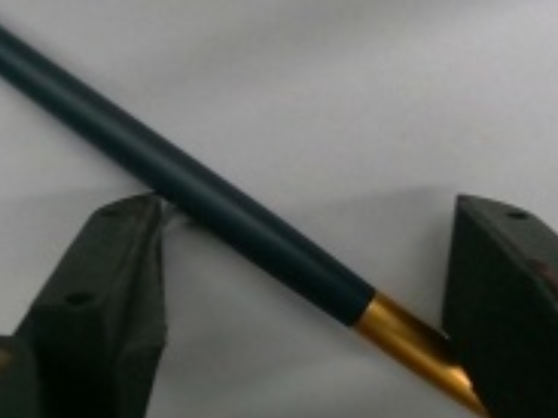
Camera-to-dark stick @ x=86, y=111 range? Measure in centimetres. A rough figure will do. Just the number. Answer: 10
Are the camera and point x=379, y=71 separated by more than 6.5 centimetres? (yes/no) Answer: yes
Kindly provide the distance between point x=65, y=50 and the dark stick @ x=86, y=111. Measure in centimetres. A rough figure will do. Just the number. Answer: 1
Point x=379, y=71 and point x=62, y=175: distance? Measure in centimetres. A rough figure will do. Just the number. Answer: 5
